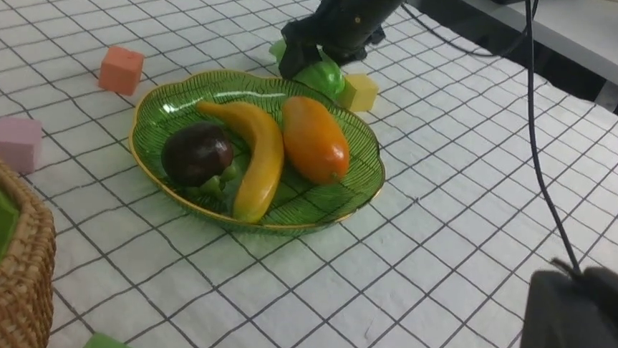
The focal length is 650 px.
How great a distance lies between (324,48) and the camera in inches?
28.46

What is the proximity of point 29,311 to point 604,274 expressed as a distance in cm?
33.6

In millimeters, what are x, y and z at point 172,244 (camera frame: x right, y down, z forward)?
(-119, 61, 568)

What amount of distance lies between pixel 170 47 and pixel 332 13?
0.250 meters

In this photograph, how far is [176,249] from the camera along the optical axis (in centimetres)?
56.4

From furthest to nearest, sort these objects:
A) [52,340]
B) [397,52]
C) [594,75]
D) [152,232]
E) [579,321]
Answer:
[594,75] → [397,52] → [152,232] → [52,340] → [579,321]

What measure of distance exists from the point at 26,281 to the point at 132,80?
14.95 inches

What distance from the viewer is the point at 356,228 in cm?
64.2

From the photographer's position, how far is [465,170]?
2.535 feet

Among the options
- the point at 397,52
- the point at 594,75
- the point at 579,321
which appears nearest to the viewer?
the point at 579,321

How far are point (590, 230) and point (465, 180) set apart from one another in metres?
0.148

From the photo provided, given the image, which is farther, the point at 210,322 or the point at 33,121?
the point at 33,121

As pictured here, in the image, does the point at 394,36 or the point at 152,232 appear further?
the point at 394,36

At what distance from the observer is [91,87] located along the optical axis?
0.723 meters

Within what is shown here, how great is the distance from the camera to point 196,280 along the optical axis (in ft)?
1.781

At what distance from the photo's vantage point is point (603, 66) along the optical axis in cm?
121.5

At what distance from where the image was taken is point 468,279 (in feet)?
2.044

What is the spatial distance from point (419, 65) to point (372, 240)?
1.385 ft

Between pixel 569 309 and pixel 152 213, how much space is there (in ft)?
1.723

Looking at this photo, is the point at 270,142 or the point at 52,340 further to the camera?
the point at 270,142

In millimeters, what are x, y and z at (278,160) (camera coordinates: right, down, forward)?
(-29, -13, 619)

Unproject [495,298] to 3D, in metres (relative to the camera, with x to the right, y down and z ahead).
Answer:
(0.175, 0.117, 0.610)

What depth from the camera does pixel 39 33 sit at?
788 mm
